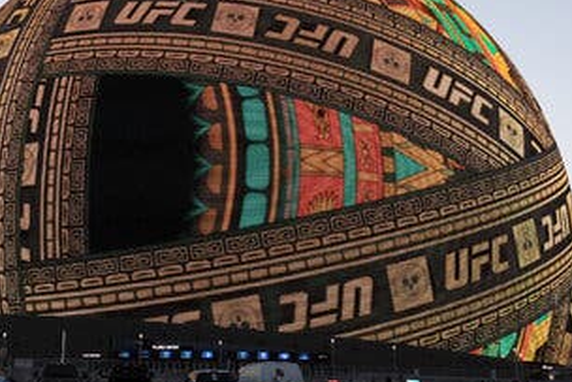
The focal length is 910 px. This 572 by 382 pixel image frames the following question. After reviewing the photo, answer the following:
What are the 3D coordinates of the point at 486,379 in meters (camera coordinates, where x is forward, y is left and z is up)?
(42.75, -8.93, -8.43)

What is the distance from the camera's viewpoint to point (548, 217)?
46.1 m

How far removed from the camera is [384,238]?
39.8 m

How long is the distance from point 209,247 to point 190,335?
3759 millimetres

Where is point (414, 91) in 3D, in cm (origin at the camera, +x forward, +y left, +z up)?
(4163, -572, 448)

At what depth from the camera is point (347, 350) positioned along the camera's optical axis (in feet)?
132

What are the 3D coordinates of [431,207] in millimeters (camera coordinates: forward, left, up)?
(40864, -6301, -714)

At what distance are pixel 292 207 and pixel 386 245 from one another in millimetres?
4472

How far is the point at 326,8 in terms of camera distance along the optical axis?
139 feet

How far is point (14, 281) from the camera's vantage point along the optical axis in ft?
131

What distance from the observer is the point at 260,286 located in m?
38.1

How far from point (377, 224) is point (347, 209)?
151 cm

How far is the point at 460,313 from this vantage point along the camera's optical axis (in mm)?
41924

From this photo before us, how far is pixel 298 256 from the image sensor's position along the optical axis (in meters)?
38.5

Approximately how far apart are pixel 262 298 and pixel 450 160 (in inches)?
421

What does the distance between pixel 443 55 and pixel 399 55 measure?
266cm

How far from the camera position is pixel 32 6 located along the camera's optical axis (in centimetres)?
4531

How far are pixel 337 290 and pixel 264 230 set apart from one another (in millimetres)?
3978
